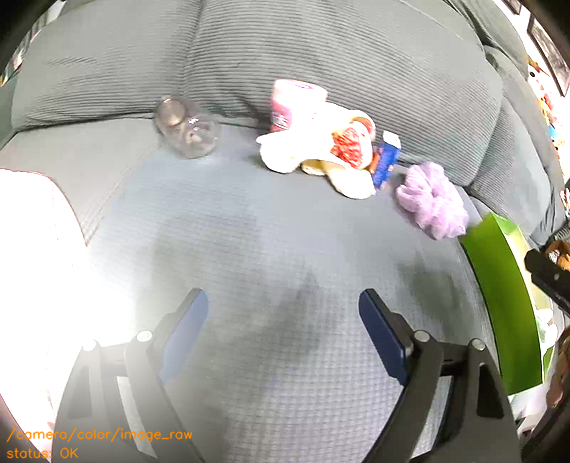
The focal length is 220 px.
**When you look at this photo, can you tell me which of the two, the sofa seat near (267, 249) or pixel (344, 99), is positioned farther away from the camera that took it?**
pixel (344, 99)

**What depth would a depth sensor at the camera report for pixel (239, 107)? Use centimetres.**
31.0 cm

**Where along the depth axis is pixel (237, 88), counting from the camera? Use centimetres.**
28.1 cm

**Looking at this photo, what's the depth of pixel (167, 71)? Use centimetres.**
24.7 cm

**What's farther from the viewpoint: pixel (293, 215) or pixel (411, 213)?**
pixel (411, 213)

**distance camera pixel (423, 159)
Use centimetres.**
34.1 cm

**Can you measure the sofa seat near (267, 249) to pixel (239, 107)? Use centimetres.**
26.0 cm

